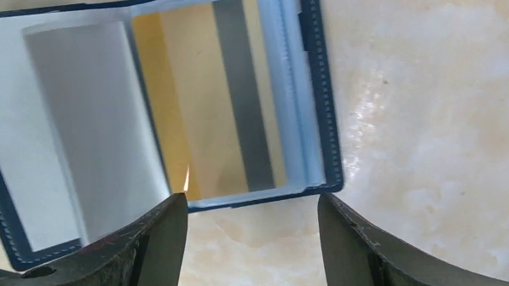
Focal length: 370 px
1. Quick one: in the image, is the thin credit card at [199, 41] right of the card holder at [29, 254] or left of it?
Right.
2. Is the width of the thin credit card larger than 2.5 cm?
Yep.
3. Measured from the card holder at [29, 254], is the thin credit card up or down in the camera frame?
Up.
